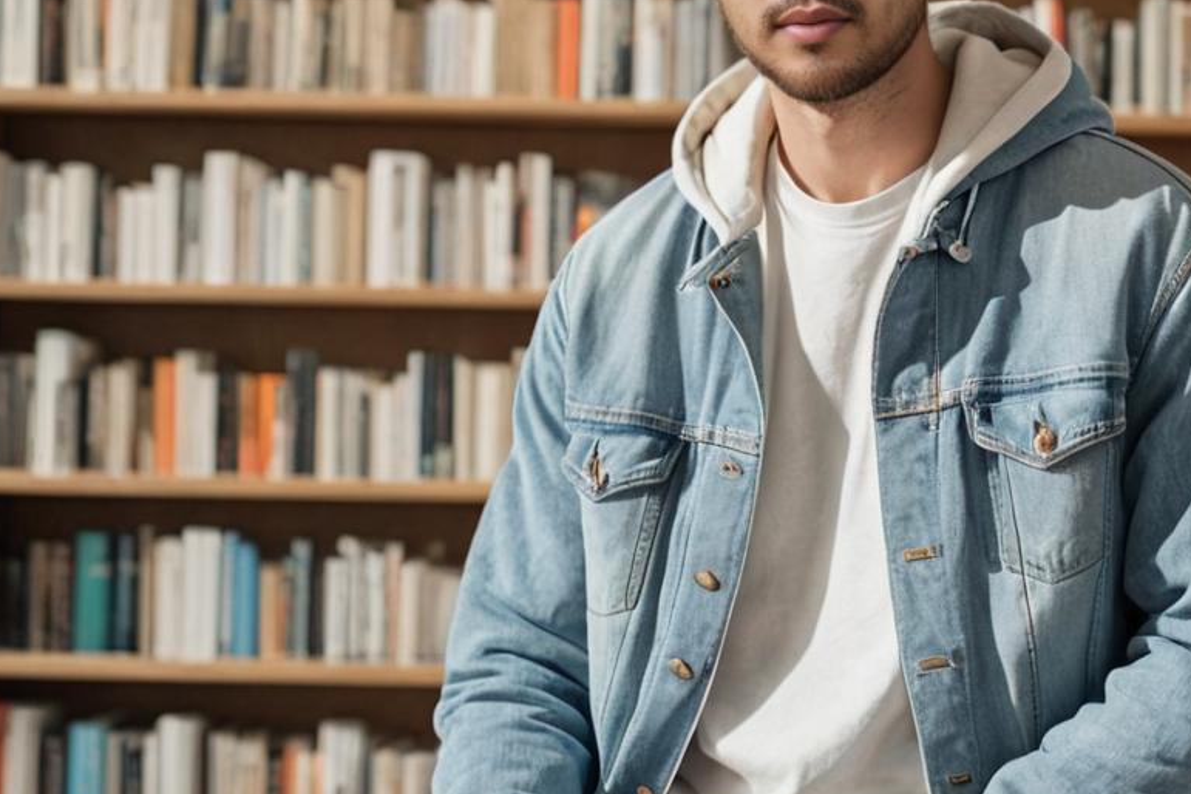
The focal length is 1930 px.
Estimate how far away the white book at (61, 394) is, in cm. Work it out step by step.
Opposite edges: (66, 331), (53, 475)
Actual span ≈ 24.1 cm
Apparent span = √((66 - 53)² + (475 - 331)²) = 145 px
Depth = focal length · actual span / apparent span = 1930 · 24.1 / 145 = 320.8 cm
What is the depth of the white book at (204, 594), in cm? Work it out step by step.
Opposite edges: (204, 528), (202, 660)
Actual span ≈ 22.1 cm
Apparent span = √((204 - 202)² + (660 - 528)²) = 132 px
Depth = focal length · actual span / apparent span = 1930 · 22.1 / 132 = 323.1 cm
